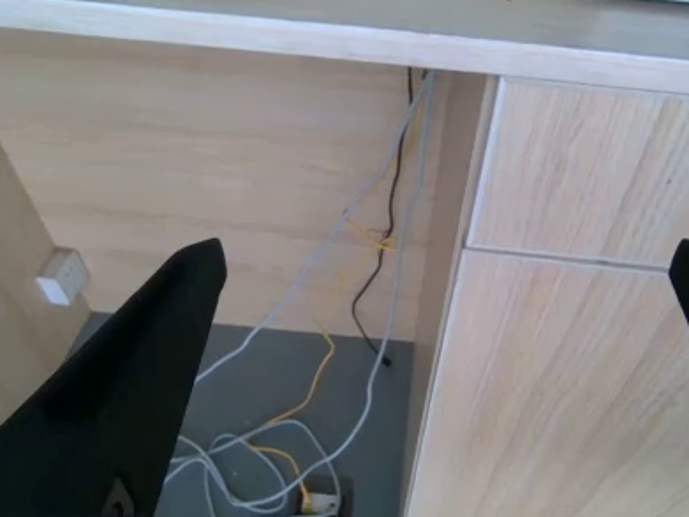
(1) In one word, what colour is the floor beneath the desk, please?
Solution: Grey
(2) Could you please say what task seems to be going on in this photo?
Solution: The gripper seems to be approaching the loose cables under the desk, perhaps to handle or tidy them.
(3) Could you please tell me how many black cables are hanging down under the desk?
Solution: One black cable
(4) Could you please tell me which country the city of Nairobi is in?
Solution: Nairobi is in Kenya.
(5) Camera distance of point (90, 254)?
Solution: 125.8 centimeters.
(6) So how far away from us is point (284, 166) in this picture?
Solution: 100.7 centimeters.
